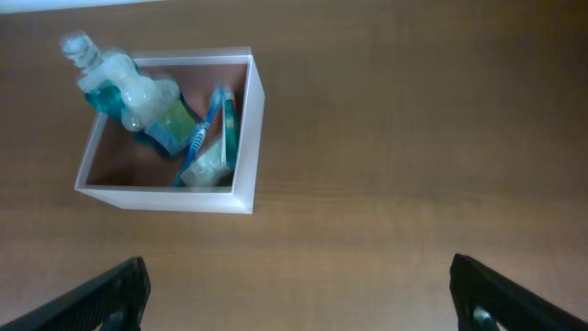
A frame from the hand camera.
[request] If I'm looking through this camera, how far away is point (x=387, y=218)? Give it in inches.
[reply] 15.0 inches.
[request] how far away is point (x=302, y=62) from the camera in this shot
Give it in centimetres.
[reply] 49.3 centimetres.
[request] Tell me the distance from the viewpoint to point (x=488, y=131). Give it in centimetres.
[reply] 41.1 centimetres.
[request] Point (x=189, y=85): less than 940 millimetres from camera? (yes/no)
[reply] Yes.
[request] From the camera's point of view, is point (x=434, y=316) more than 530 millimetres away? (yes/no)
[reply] No.
